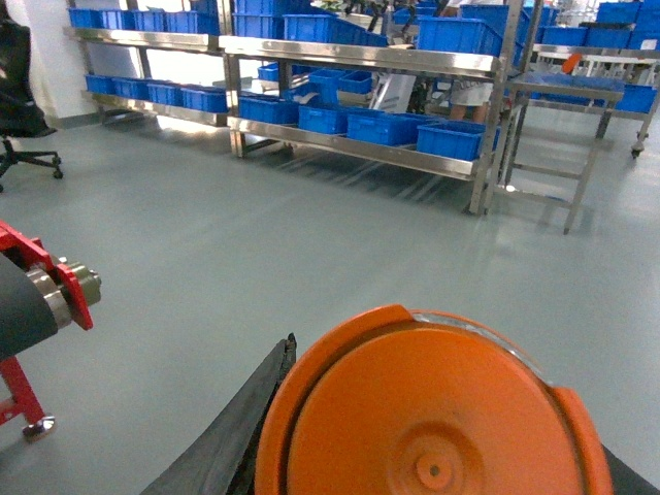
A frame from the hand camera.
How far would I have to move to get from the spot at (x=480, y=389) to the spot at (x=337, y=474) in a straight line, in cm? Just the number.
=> 2.8
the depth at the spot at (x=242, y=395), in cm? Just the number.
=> 7.3
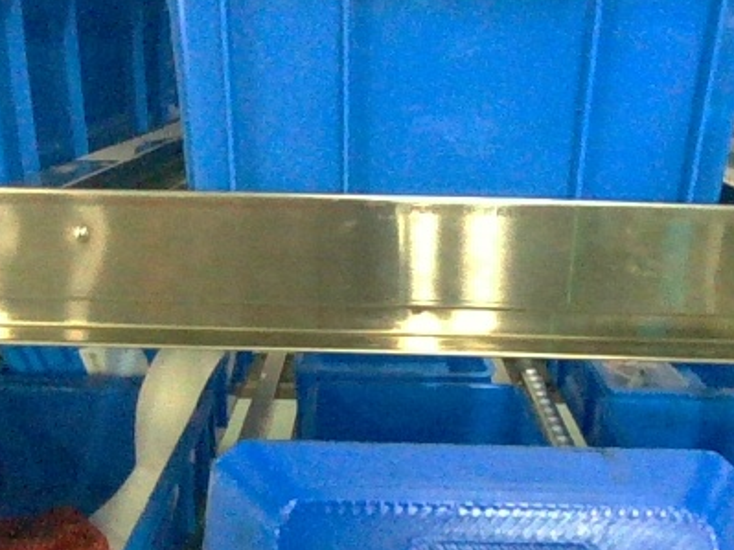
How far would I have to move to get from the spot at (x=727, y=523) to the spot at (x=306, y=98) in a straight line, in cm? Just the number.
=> 39.2
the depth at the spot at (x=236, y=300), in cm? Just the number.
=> 39.3
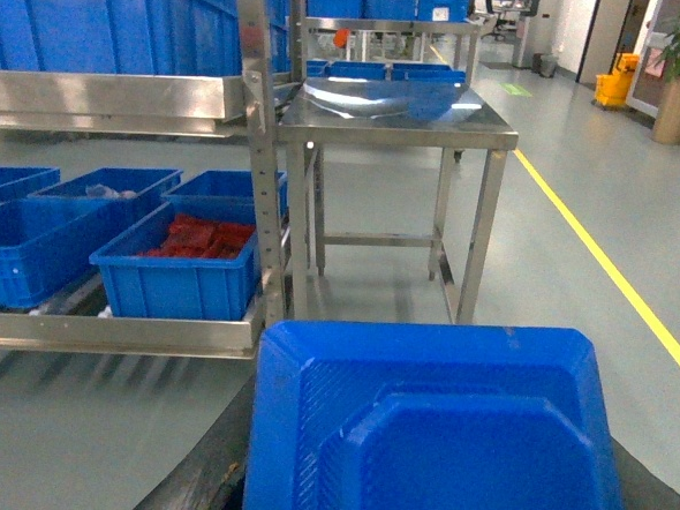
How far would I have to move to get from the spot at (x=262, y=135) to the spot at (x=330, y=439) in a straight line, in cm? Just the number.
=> 100.3
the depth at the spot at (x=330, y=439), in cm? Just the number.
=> 6.2
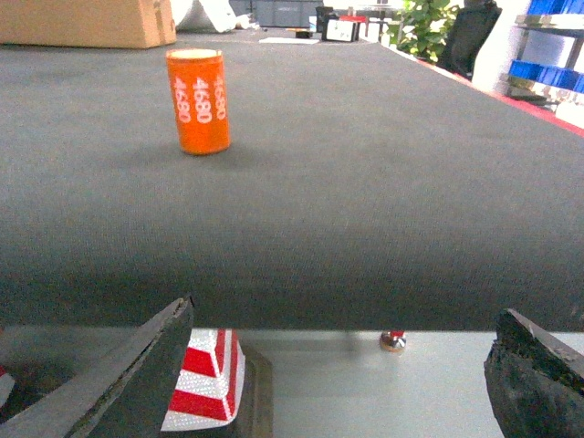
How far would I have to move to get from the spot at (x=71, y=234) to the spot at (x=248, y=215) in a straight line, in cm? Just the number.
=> 11.4
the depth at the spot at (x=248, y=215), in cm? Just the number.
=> 25.0
